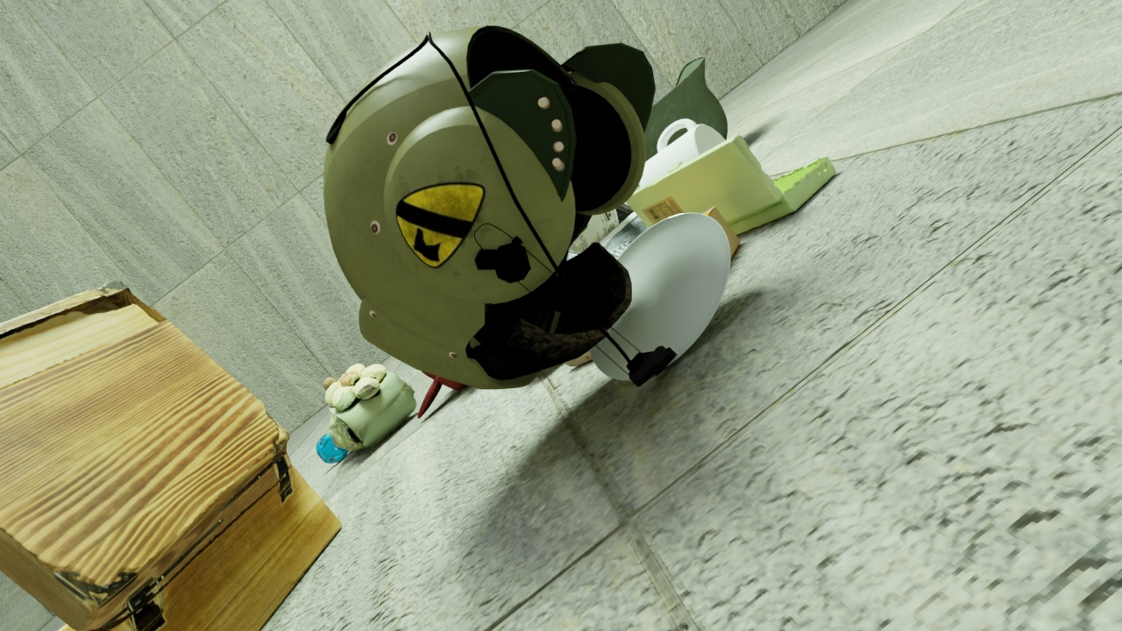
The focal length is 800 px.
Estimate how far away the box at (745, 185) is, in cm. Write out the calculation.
Opposite edges: (628, 201), (835, 171)
Physical size: about 19.6 cm
Apparent size = sqrt((835 - 628)^2 + (201 - 171)^2) = 209 px
Depth = focal length * physical size / apparent size = 800 * 19.6 / 209 = 75.0 cm
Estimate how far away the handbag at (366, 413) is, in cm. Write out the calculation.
Opposite edges: (328, 430), (413, 390)
Physical size: about 13.8 cm
Apparent size = sqrt((413 - 328)^2 + (430 - 390)^2) = 94 px
Depth = focal length * physical size / apparent size = 800 * 13.8 / 94 = 117.4 cm
